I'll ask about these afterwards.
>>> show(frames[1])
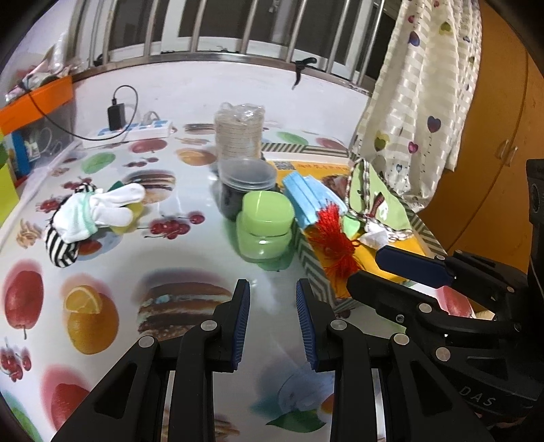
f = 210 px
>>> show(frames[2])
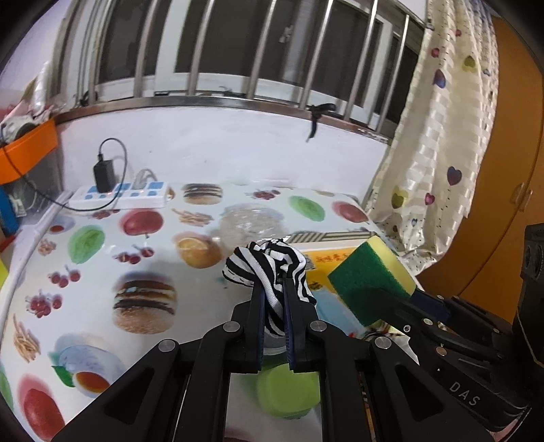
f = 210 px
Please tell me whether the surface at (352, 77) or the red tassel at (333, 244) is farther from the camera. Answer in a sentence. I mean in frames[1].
Comparing the surface at (352, 77) with the red tassel at (333, 244), the object at greater depth is the surface at (352, 77).

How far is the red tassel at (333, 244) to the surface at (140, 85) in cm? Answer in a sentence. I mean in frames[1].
The distance from the red tassel at (333, 244) to the surface at (140, 85) is 63 centimetres.

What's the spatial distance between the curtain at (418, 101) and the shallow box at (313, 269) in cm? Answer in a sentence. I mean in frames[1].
From the curtain at (418, 101) to the shallow box at (313, 269) it is 81 centimetres.

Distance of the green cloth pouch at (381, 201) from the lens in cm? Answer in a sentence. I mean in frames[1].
In camera coordinates, the green cloth pouch at (381, 201) has a depth of 26 centimetres.

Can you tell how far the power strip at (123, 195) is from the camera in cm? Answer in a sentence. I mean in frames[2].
The power strip at (123, 195) appears at a camera distance of 36 centimetres.

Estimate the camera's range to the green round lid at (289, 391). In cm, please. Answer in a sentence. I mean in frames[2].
The green round lid at (289, 391) lies at roughly 14 centimetres from the camera.

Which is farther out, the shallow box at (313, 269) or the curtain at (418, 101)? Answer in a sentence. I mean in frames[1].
Of the shallow box at (313, 269) and the curtain at (418, 101), the one with the larger depth is the curtain.

